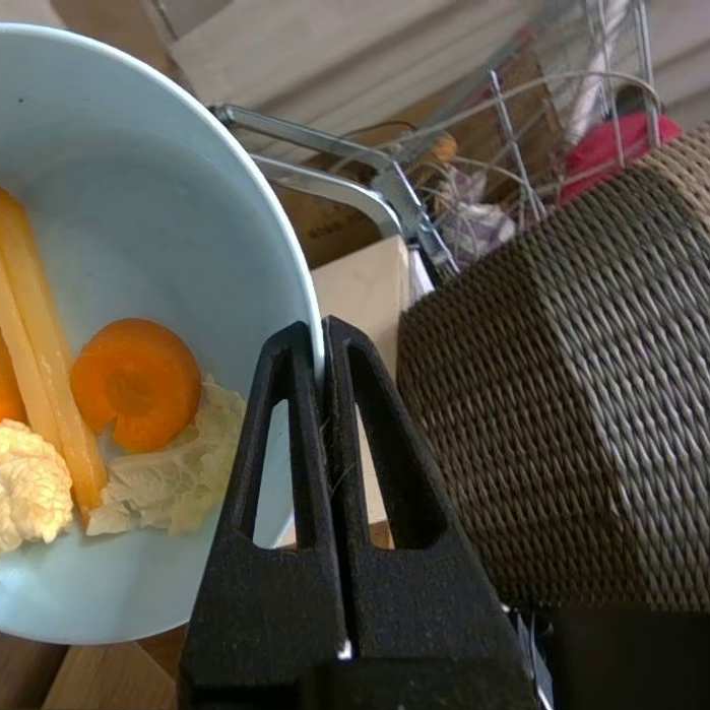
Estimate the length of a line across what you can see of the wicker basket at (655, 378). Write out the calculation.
Actual size ≈ 36.9 cm
Edge pixels: (655, 154), (655, 607)
Apparent size = 607 - 154 = 453 px
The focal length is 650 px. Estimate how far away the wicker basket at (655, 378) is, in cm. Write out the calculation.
Distance = focal length * actual size / apparent size = 650 * 36.9 / 453 = 52.9 cm
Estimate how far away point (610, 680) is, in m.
0.754
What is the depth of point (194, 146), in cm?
14.0
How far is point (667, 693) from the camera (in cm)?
71.0
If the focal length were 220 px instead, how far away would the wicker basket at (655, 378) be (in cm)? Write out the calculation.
Distance = focal length * actual size / apparent size = 220 * 36.9 / 453 = 17.9 cm
